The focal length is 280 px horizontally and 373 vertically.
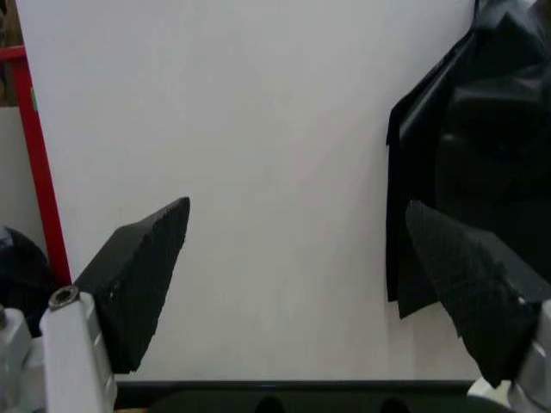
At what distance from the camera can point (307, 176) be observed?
498 mm

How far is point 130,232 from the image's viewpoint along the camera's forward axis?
9.2 centimetres

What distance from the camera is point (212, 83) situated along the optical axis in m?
0.467

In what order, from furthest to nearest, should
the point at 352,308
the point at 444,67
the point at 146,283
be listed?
the point at 352,308 → the point at 444,67 → the point at 146,283

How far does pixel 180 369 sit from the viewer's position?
59.3 centimetres

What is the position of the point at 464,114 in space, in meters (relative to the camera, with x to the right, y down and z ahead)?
(0.294, -0.110, 0.425)

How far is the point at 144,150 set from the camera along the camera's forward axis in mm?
493

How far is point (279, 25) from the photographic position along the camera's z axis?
0.447 meters

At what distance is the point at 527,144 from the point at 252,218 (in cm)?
43.9

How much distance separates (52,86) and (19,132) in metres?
0.308

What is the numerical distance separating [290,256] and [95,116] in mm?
395

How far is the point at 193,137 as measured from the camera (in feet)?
1.597

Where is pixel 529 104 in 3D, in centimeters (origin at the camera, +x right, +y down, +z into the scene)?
(37.1, -11.5, 40.1)

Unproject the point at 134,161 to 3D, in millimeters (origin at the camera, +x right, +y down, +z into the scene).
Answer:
(-250, -66, 498)

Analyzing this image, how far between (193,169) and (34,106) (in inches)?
15.46

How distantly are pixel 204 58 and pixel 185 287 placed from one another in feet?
1.059

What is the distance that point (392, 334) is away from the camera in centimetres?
56.2

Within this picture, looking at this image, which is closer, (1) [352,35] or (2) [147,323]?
(2) [147,323]

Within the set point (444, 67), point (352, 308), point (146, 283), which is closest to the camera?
point (146, 283)

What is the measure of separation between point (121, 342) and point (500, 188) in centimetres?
54.2

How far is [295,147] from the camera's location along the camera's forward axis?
487 mm

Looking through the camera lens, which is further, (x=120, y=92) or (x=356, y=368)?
(x=356, y=368)

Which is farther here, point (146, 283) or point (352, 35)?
point (352, 35)
